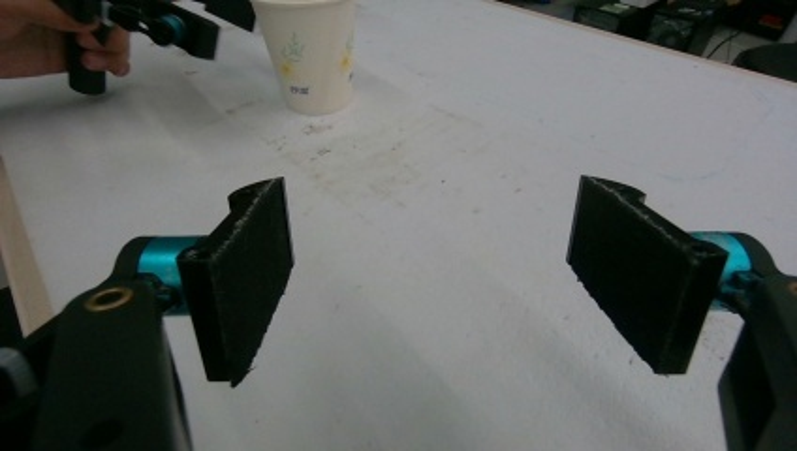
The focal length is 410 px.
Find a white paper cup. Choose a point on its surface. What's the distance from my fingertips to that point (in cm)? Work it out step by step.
Where the fingertips would meet: pixel (430, 248), depth ≈ 11.2 cm
White paper cup: pixel (305, 25), depth ≈ 25.7 cm
Ahead = object depth − fingertip depth = 25.7 − 11.2 = 14.5 cm
Right of the fingertips ≈ -6.8 cm
Down from the fingertips ≈ -13.3 cm
Straight-line distance = √(ahead² + right² + down²) = √(14.5² + (-6.8)² + (-13.3)²) = 20.8 cm
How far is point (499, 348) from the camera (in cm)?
16.9
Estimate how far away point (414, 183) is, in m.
0.248
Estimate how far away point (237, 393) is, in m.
0.156
